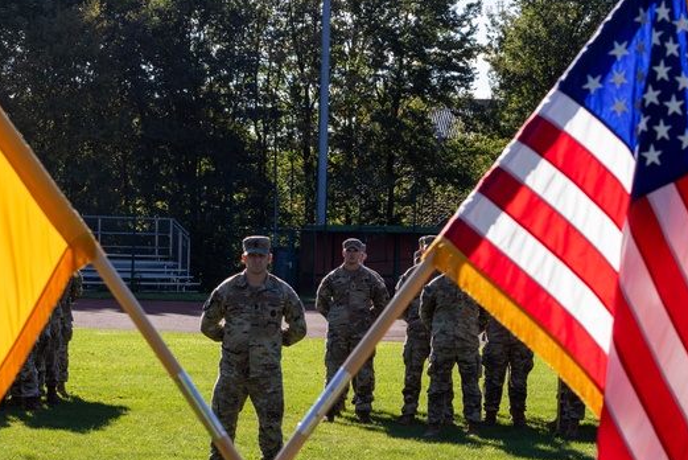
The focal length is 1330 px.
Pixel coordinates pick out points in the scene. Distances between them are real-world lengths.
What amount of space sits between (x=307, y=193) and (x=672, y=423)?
1820 inches

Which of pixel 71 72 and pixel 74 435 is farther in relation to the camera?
pixel 71 72

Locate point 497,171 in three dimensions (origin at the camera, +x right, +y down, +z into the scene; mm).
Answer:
(551, -211, 4878)

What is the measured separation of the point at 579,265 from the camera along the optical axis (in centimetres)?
486

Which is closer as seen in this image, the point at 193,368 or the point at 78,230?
the point at 78,230

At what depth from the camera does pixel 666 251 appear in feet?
15.2

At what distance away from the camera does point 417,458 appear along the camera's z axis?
47.5ft

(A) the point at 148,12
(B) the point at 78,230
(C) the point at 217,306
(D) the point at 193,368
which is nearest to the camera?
(B) the point at 78,230

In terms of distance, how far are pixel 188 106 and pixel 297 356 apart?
27.3 meters

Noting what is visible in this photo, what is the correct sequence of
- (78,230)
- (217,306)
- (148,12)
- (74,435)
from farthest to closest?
(148,12) > (74,435) > (217,306) > (78,230)

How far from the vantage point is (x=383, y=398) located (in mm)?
19754

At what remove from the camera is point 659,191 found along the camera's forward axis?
466 centimetres

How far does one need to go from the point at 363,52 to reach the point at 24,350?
4815 cm

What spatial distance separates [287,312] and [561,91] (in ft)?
26.5

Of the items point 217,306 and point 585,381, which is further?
point 217,306

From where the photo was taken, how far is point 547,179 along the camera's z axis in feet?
16.0

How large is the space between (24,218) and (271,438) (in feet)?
26.0

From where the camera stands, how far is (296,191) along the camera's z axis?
5354 cm

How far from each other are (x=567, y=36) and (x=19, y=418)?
38330mm

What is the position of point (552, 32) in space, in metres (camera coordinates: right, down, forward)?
(7.80, -7.39, 51.11)

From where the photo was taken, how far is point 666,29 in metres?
4.89

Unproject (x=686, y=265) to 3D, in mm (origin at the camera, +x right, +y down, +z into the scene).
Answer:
(1166, 122, 4642)

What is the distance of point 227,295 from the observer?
12782 millimetres
